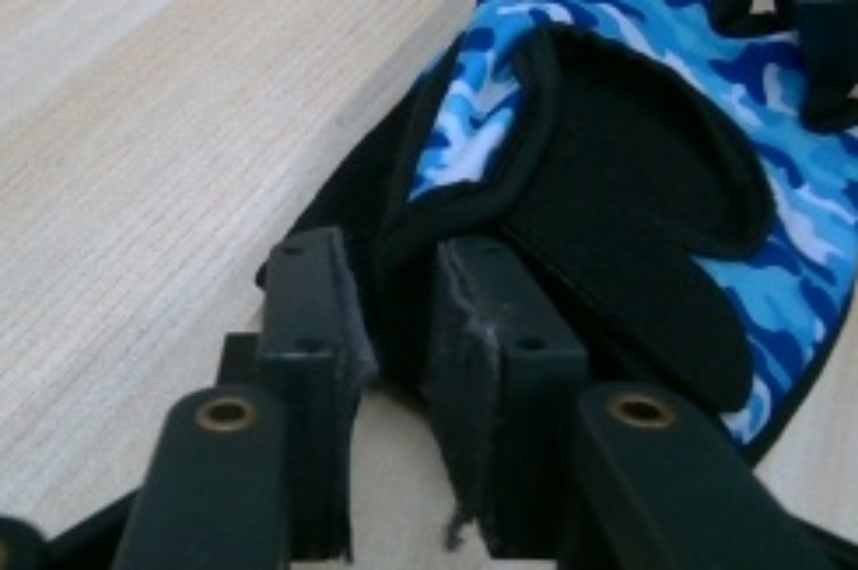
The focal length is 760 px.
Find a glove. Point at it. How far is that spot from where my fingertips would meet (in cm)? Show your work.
Where the fingertips would meet: pixel (390, 288), depth ≈ 11.4 cm
Glove: pixel (597, 138), depth ≈ 11.6 cm
Forward = object depth − fingertip depth = 11.6 − 11.4 = 0.2 cm
Right of the fingertips ≈ 3.2 cm
Down from the fingertips ≈ -2.3 cm
Distance = √(forward² + right² + down²) = √(0.2² + 3.2² + (-2.3)²) = 3.9 cm
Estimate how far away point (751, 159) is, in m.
0.13
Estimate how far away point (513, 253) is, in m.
0.09
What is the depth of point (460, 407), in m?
0.08
